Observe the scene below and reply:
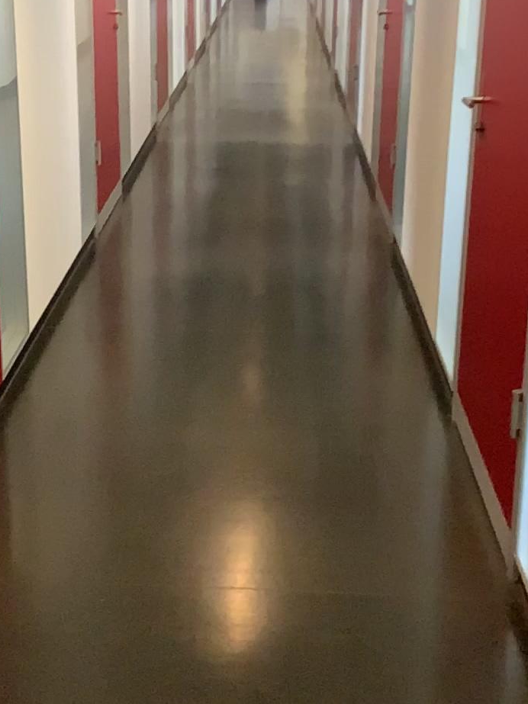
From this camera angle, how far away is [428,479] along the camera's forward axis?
3.56m

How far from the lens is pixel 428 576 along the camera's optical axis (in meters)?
3.05

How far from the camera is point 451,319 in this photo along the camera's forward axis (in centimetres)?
409

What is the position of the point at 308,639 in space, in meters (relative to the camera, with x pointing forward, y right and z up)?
(2.79, 0.10, -0.65)

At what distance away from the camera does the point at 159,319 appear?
481cm

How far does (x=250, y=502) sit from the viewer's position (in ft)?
11.1

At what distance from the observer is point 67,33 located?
482cm

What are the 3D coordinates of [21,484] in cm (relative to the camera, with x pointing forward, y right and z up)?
(345, -69, -38)

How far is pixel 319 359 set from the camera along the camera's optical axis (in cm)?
444

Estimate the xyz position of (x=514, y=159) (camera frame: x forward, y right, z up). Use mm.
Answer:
(3305, 673, 522)

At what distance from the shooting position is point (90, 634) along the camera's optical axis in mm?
2780

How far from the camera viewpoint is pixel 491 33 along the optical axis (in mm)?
3518
